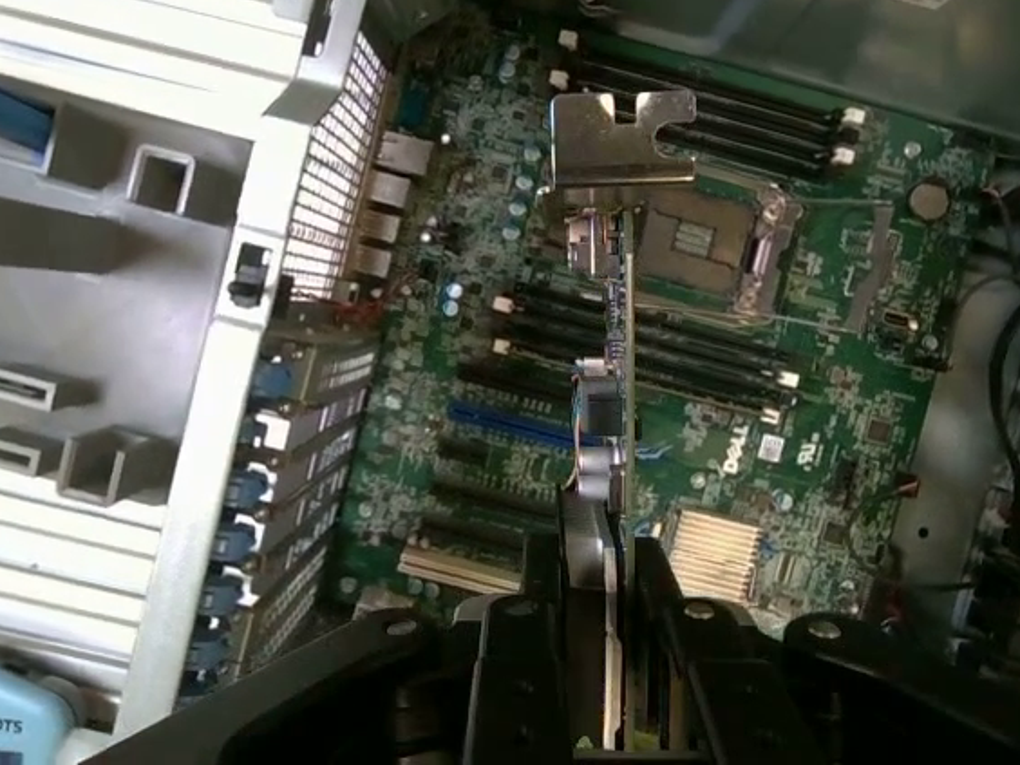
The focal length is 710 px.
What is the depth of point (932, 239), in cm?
36.2
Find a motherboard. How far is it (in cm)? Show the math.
Location: (800, 275)
Opposite edges: (381, 308), (933, 376)
Size in pixels = √((933 - 381)² + (376 - 308)²) = 556 px
Physical size ≈ 28.8 cm
Distance from the camera = focal length · physical size / size in pixels = 710 · 28.8 / 556 = 36.8 cm
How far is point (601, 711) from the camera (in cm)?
12.3
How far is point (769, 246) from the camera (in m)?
0.358
